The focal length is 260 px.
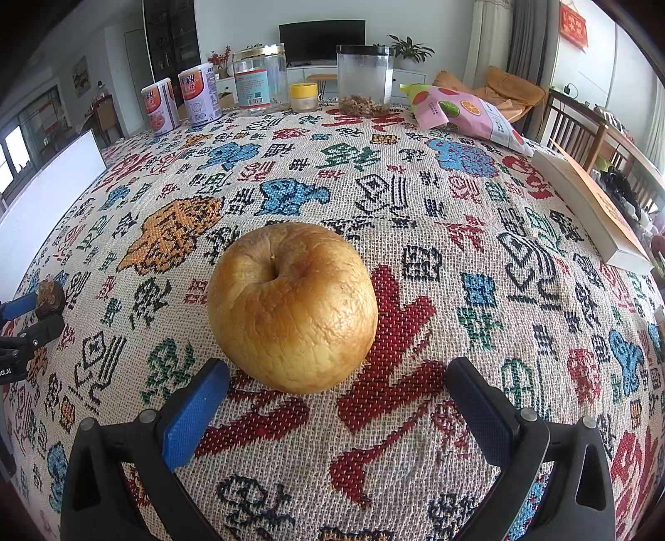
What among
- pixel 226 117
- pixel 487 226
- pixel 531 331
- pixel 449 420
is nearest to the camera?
pixel 449 420

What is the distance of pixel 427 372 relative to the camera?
109mm

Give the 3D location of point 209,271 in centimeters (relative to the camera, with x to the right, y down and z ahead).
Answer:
(-7.9, -0.9, 14.5)

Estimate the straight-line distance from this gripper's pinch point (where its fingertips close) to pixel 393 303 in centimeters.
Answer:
4.0

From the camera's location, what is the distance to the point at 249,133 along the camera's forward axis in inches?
11.34

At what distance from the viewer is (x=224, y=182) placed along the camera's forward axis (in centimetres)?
20.9

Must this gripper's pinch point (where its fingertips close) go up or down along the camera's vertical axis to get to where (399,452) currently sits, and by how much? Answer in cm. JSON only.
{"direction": "down", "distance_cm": 3.2}

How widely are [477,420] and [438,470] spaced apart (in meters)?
0.03

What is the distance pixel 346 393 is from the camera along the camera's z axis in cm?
10.5

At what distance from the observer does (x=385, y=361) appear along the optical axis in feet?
0.37

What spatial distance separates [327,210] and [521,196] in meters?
0.19

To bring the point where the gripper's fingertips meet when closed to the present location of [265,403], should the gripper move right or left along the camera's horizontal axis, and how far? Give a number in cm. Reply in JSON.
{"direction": "left", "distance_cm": 3.2}

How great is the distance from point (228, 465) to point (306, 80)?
2.85 meters

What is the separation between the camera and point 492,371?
0.348 feet

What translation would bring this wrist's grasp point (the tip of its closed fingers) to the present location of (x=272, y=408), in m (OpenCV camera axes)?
(-0.029, 0.016, -0.029)

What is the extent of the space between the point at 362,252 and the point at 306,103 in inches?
13.04

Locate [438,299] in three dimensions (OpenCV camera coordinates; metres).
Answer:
(0.056, 0.007, 0.132)

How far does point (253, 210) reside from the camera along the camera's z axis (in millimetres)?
179

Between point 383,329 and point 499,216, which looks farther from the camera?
point 499,216

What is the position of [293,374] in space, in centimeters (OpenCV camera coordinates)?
(-1.3, 2.7, 7.4)

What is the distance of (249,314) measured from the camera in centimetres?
7.3

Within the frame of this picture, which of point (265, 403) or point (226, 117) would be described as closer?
point (265, 403)

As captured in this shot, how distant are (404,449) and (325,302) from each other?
2.84 inches

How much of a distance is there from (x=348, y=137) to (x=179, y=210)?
197 mm

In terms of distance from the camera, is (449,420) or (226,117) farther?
(226,117)

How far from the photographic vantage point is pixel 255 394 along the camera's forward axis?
0.340 ft

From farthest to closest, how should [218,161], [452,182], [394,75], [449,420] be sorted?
1. [394,75]
2. [218,161]
3. [452,182]
4. [449,420]
